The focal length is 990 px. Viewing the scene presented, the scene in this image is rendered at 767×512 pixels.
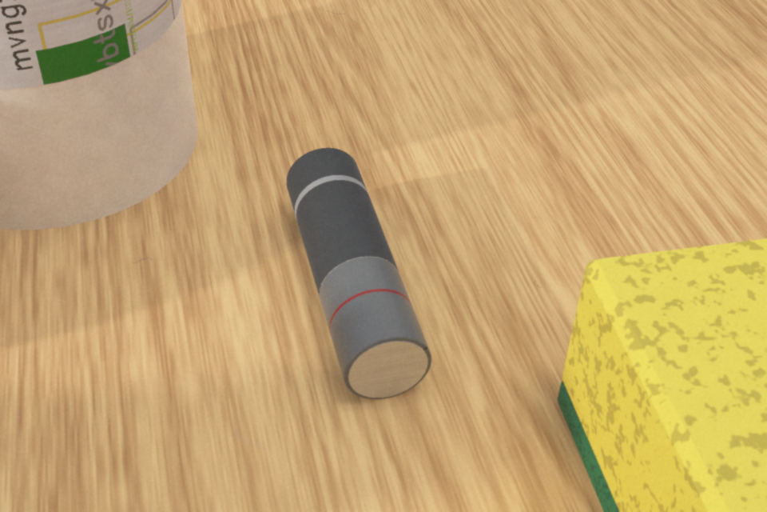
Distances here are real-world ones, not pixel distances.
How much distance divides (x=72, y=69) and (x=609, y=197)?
0.444 feet

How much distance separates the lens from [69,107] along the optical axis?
0.732 feet

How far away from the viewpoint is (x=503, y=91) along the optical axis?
293mm

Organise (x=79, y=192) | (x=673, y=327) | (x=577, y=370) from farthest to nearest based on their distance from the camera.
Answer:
(x=79, y=192), (x=577, y=370), (x=673, y=327)

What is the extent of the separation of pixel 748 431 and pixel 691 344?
19 millimetres

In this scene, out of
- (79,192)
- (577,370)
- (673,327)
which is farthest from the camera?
(79,192)

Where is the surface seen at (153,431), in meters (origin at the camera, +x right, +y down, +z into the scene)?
(-0.046, 0.035, 0.198)

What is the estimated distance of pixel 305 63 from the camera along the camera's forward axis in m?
0.302

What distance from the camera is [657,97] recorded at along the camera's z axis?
0.960 ft

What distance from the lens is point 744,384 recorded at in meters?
0.158

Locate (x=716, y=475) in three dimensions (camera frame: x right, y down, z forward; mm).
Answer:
(49, 32, 145)

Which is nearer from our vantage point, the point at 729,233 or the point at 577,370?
the point at 577,370

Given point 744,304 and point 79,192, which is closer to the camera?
point 744,304

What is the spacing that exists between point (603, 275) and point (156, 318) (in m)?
0.101

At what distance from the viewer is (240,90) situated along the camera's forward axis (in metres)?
0.290

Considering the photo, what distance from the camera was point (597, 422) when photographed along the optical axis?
0.183m

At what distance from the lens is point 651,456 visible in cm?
16.0

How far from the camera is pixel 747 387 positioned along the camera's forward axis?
0.157 m

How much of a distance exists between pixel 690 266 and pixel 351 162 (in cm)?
9.1

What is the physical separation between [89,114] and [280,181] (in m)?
0.053

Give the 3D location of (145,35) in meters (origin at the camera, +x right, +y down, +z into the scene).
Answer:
(-0.055, -0.051, 0.228)

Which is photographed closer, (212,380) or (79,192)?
(212,380)

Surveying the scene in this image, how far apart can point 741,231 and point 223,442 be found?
0.455 ft
